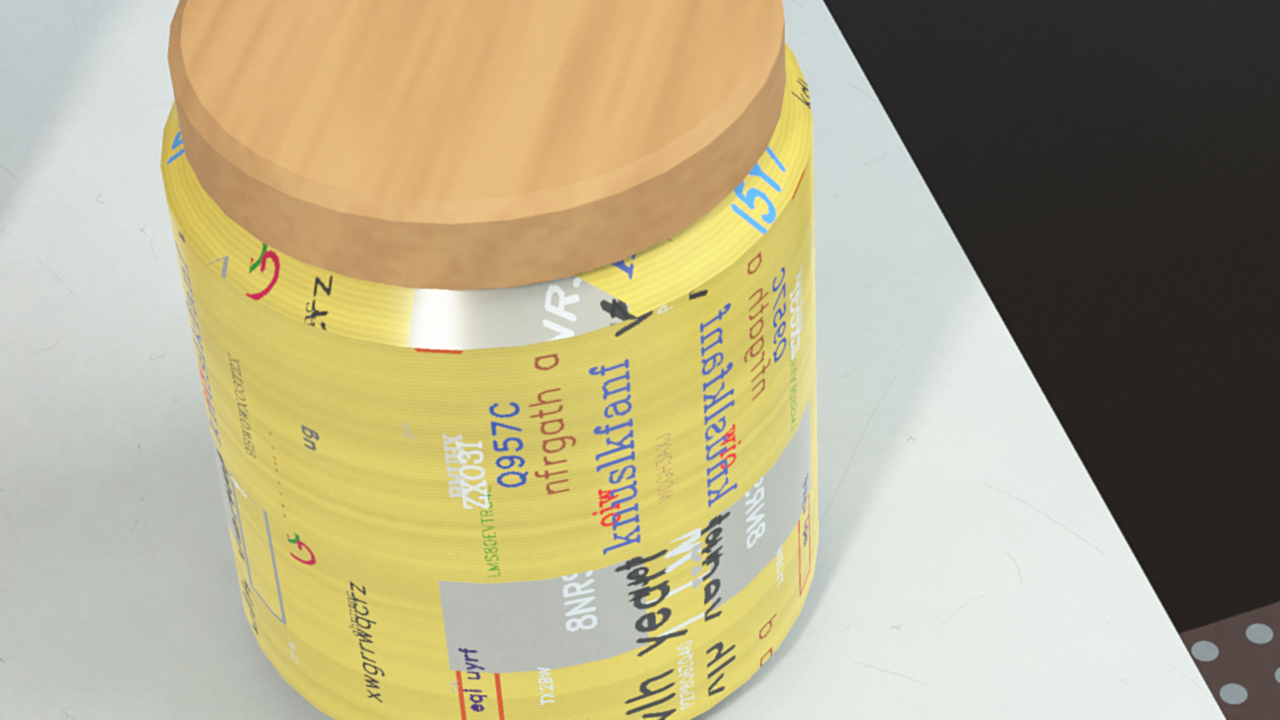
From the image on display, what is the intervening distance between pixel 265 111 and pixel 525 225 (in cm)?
3.9

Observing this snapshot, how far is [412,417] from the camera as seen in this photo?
0.43m

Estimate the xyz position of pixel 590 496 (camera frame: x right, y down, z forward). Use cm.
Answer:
(-0.7, 1.8, 44.0)

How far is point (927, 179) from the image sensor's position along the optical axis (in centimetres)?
123.7

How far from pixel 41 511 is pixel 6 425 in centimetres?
2.2

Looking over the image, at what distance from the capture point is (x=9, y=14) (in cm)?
62.0

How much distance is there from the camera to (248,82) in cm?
42.8

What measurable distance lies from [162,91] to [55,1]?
3.7 centimetres

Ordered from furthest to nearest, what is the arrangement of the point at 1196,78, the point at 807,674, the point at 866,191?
the point at 1196,78 > the point at 866,191 > the point at 807,674

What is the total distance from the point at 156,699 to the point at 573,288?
11.5cm

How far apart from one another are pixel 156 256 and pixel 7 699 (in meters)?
0.10

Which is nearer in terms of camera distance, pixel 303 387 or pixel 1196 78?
pixel 303 387

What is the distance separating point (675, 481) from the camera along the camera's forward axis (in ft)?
1.46

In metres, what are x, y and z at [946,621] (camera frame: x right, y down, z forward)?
(0.046, 0.039, 0.499)

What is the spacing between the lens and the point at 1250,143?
1.29m

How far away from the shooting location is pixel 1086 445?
137.0cm

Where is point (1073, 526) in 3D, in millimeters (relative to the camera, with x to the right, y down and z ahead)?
(67, 26, 512)

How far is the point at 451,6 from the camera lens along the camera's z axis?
0.44 meters

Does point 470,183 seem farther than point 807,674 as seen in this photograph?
No

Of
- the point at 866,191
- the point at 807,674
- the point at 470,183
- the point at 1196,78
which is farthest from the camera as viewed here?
the point at 1196,78

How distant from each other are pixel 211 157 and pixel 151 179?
0.16m

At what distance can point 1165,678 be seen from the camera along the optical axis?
1.603 ft
